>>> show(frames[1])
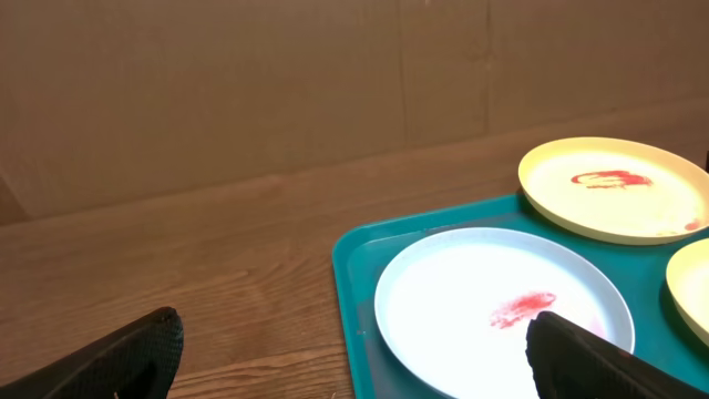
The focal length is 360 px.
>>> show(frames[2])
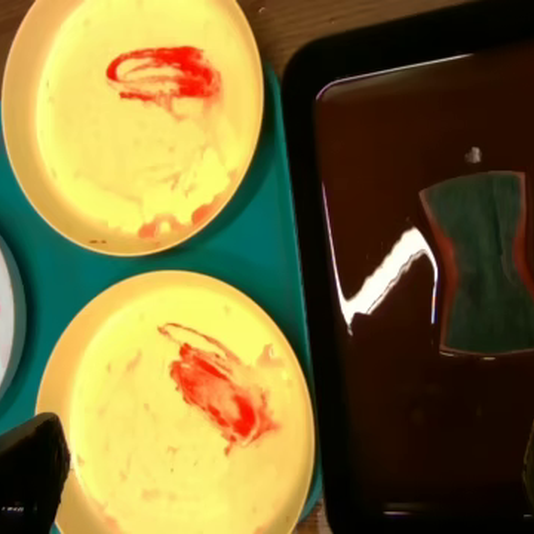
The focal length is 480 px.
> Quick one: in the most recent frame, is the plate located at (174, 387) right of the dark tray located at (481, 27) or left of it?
left
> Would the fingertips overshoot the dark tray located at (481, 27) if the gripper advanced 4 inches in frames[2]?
no
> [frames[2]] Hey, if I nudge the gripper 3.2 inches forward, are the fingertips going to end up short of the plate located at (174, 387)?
yes
